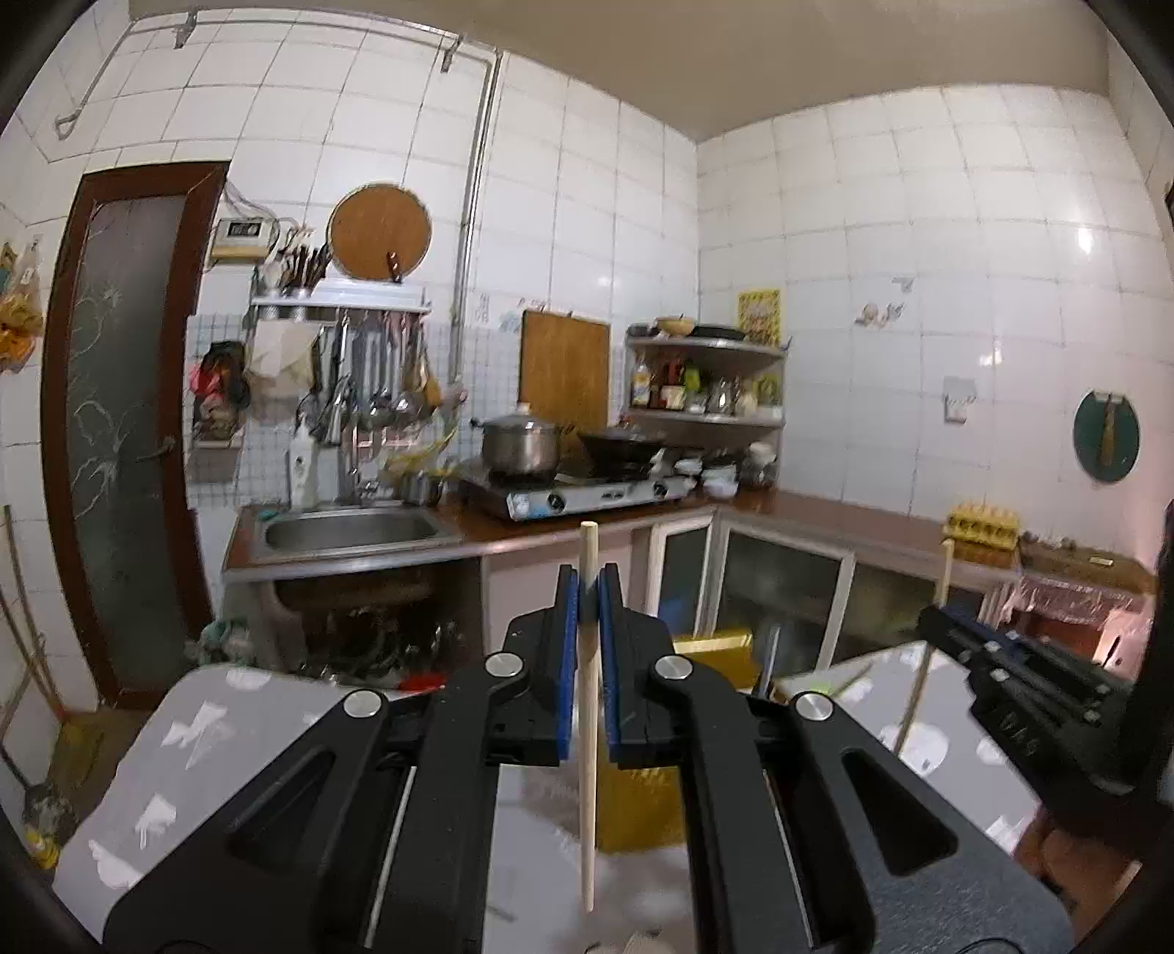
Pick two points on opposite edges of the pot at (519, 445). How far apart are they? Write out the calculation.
True size ≈ 26.4 cm
Opposite edges: (482, 455), (565, 431)
Apparent size = √((565 - 482)² + (455 - 431)²) = 86 px
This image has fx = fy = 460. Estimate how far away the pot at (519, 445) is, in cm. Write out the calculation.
Distance from the camera = focal length · true size / apparent size = 460 · 26.4 / 86 = 141.2 cm
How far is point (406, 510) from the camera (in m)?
1.283
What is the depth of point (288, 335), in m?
1.040
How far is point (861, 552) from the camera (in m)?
1.172
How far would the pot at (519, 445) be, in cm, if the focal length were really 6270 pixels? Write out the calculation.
Distance from the camera = focal length · true size / apparent size = 6270 · 26.4 / 86 = 1924.7 cm
